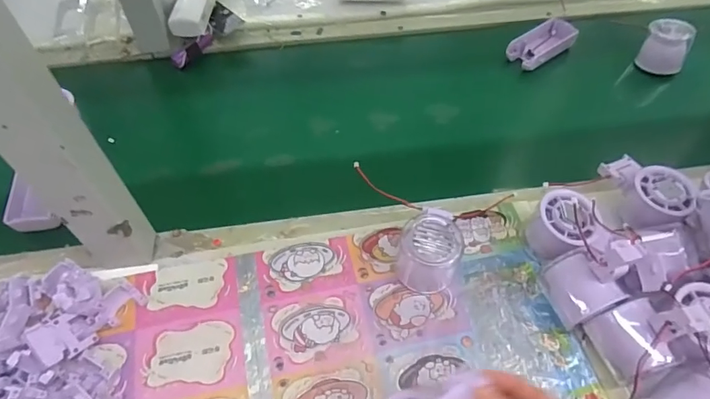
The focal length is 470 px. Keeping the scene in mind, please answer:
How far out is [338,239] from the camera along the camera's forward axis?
1.552 feet

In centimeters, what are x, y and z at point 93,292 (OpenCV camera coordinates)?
(-22.8, 8.1, 41.2)

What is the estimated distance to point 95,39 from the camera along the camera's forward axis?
641 mm

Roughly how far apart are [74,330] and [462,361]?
33.1 centimetres

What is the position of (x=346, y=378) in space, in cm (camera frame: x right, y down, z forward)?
(-0.7, 15.3, 40.4)

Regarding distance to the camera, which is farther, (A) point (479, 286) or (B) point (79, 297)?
(A) point (479, 286)

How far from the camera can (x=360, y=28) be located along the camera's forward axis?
69.1 centimetres

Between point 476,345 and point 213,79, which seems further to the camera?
point 213,79

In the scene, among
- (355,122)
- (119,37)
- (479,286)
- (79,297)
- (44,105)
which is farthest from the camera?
(119,37)

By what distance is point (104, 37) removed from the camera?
64.7 centimetres

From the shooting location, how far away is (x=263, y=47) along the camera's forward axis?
2.207 ft

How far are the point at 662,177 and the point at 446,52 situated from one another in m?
0.324

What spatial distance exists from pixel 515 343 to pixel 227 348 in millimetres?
254

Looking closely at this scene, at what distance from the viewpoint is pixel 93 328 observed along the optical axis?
40.7 centimetres

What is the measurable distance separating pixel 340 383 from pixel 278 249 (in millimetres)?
140

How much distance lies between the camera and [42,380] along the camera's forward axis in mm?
368

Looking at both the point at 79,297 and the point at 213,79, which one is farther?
the point at 213,79

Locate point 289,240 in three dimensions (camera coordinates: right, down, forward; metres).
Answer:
(-0.066, 0.041, 0.475)

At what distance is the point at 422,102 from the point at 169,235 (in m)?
0.348

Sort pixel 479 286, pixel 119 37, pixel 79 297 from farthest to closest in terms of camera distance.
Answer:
pixel 119 37, pixel 479 286, pixel 79 297

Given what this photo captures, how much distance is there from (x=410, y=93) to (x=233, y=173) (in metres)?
0.251

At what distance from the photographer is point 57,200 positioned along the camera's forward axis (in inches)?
13.86

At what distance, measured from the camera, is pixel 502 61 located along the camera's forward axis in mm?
662
